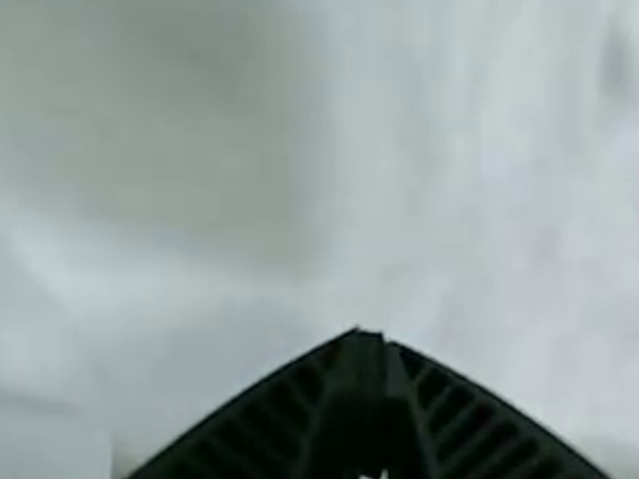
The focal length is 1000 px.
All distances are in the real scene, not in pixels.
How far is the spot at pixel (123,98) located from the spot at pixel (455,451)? about 5.8 cm
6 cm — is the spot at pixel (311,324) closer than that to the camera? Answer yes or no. no
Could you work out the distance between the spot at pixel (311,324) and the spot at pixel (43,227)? about 3.7 cm
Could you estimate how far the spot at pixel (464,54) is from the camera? about 11.9 cm
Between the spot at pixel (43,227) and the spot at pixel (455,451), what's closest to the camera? the spot at pixel (455,451)
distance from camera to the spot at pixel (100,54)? about 12.3 cm
